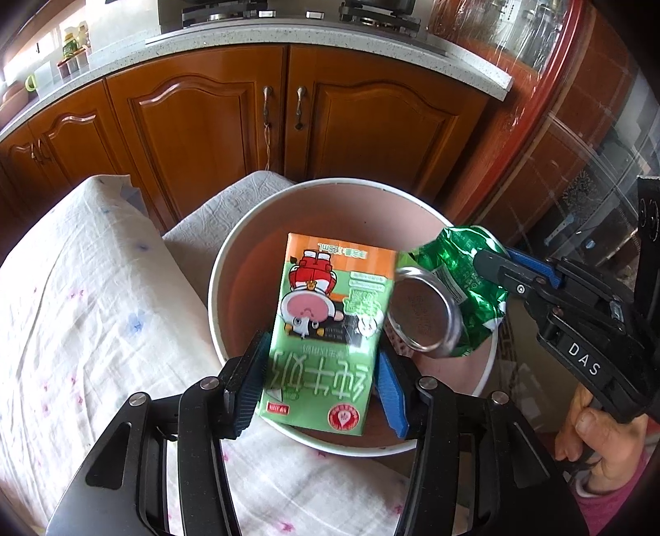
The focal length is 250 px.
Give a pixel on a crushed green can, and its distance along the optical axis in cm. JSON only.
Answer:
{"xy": [450, 289], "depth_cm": 13.0}

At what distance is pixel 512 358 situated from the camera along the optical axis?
847mm

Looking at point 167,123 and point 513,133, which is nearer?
point 513,133

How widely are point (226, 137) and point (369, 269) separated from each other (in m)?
0.60

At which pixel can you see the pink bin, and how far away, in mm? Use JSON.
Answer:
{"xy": [330, 198], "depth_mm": 215}

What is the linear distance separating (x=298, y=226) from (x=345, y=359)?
0.15 metres

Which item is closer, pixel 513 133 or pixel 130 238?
pixel 130 238

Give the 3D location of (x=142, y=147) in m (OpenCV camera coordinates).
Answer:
(-0.484, -0.342, 0.522)

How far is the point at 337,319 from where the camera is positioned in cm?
9.8

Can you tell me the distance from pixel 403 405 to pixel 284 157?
64.2 cm

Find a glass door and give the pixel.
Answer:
(578, 144)

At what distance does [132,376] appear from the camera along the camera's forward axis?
0.420ft

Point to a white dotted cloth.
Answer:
(83, 309)

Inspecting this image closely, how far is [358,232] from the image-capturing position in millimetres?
250

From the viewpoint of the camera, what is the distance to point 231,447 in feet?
0.39

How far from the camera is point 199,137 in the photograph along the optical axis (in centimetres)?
52.8

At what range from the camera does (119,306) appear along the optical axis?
14.8 cm

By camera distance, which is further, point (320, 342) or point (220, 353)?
point (220, 353)

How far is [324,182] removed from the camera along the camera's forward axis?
0.20m

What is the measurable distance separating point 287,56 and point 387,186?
402 millimetres

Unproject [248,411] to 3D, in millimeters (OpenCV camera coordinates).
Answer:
(-23, 47, 74)
